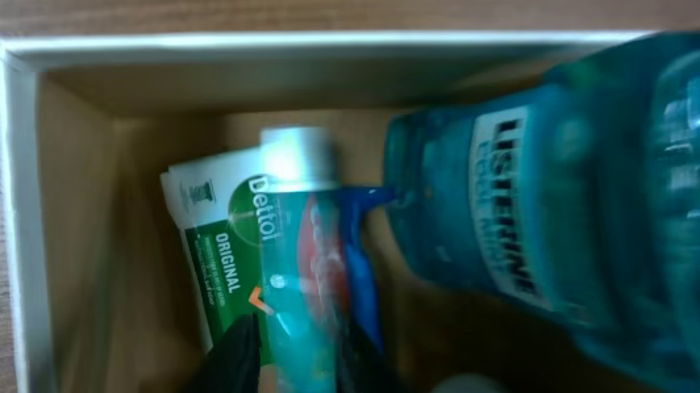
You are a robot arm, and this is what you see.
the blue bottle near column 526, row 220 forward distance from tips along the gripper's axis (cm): 2.8
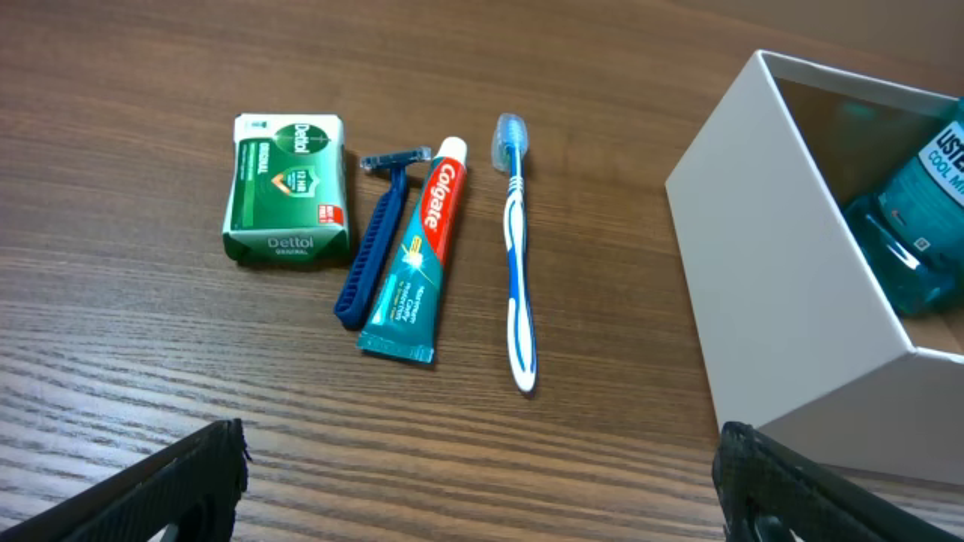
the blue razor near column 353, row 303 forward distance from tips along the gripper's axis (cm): 12.8
